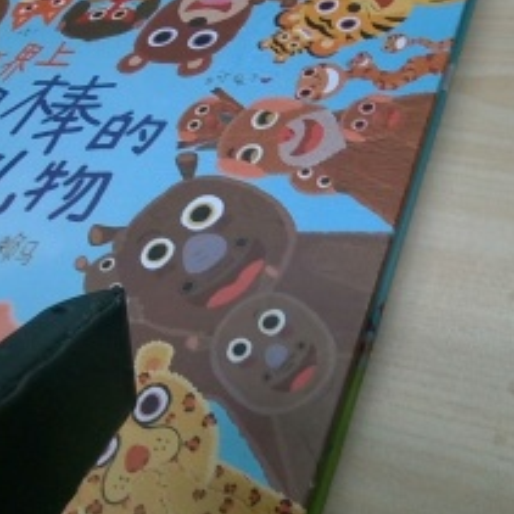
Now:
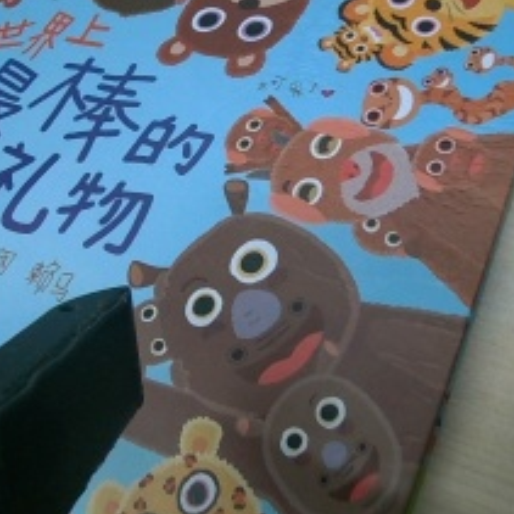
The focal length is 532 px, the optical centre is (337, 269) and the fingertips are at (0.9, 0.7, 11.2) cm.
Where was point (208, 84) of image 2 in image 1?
[162, 84]
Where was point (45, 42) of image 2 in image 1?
[16, 67]
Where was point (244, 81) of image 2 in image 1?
[193, 79]
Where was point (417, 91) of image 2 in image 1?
[342, 71]
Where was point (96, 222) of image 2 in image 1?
[60, 199]
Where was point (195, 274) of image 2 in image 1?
[150, 228]
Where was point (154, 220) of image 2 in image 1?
[113, 191]
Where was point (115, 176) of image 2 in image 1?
[78, 162]
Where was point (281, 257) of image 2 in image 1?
[226, 206]
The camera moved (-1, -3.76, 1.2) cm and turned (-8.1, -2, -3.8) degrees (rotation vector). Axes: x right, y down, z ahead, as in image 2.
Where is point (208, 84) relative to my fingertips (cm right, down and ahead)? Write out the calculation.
Same point in image 1: (162, 84)
Lens distortion: small
With the camera's turn undone = (162, 84) rotated by (8.1, 2, 3.8) degrees = (188, -14)
Disparity in y = -14 - 84 = -98 px
Pixels from centre = -14 - 269 = -283 px
Depth = (focal length · move down - pixels from centre · move ahead) / disparity = (532 · (-3.76) - (-283) · 1.2) / (-98) = (-2000.32 - (-339.6)) / (-98) = -1660.72 / (-98) = 16.9 cm
Right of the camera = (x - centre x) · depth / focal length = (208 - 337) · 16.9 / 532 = -4.1 cm
Down from the camera = (y - centre y) · depth / focal length = (84 - 269) · 16.9 / 532 = -5.9 cm
From the fingertips = (right, down, depth) - fingertips = (-4.1, -5.9, 16.9) - (0.9, 0.7, 11.2) = (-5.0, -6.6, 5.7) cm
Would closing now pinch that exact spot? no
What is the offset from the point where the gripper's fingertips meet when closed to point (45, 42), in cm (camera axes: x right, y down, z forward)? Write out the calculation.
Same point in image 1: (16, 67)
Lens distortion: small
With the camera's turn undone = (16, 67) rotated by (8.1, 2, 3.8) degrees = (37, -41)
Disparity in y = -41 - 42 = -83 px
Pixels from centre = -41 - 269 = -310 px
Depth = (focal length · move down - pixels from centre · move ahead) / disparity = (532 · (-3.76) - (-310) · 1.2) / (-83) = (-2000.32 - (-372)) / (-83) = -1628.32 / (-83) = 19.6 cm
Right of the camera ≈ -10.9 cm
Down from the camera ≈ -8.5 cm
From the fingertips = (right, down, depth) - fingertips = (-10.9, -8.5, 19.6) - (0.9, 0.7, 11.2) = (-11.8, -9.2, 8.4) cm
Would closing now pinch that exact spot? no
